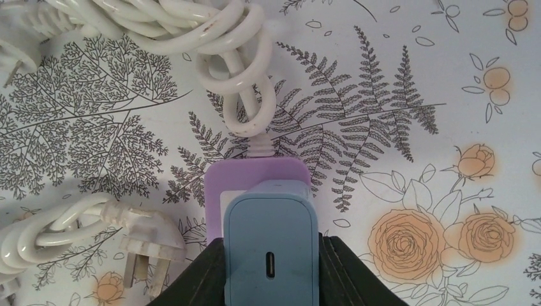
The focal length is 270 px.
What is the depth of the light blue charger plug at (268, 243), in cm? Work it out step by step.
True size ≈ 2.7 cm
Edge pixels: (224, 243), (318, 243)
Size in the image = 318 − 224 = 94 px
Distance from the camera = focal length × true size / size in the image = 270 × 2.7 / 94 = 7.8 cm
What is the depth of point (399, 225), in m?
0.15
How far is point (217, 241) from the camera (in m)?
0.09
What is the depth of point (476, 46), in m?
0.14
